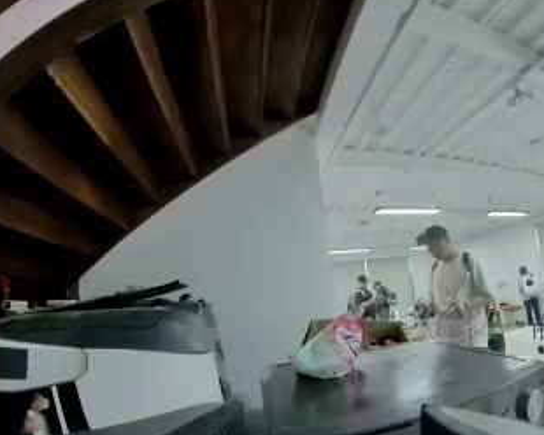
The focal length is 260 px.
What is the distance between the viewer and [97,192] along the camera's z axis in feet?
4.539

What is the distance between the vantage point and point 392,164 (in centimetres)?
287.6

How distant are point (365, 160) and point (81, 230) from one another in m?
2.653

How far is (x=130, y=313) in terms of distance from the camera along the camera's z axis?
0.516 meters

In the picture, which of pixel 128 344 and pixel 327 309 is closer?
pixel 128 344

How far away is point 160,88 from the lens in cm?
114.2

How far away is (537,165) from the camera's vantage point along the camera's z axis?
107.13 inches

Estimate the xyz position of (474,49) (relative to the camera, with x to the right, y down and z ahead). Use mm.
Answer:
(1161, -1109, 1260)

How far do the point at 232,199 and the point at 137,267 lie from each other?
79.0 centimetres

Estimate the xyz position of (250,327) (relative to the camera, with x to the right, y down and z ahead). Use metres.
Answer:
(-0.163, 0.718, 1.673)

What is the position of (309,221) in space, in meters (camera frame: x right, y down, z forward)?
(0.273, 0.029, 1.942)

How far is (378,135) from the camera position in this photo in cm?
256.5

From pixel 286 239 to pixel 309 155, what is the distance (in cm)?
71.3

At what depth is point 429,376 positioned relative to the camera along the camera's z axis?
1.524 ft

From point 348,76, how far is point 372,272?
371.5 cm

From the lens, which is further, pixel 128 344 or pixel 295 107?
pixel 295 107

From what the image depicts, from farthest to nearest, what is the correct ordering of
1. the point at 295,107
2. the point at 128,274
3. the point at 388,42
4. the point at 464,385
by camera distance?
1. the point at 295,107
2. the point at 128,274
3. the point at 388,42
4. the point at 464,385

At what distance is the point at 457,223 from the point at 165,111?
4.925 m

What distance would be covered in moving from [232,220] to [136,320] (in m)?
1.383

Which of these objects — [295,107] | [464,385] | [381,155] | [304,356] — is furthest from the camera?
[381,155]

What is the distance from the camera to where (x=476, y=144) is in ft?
8.343

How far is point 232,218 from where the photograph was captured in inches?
73.74

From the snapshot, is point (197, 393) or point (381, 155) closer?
point (197, 393)
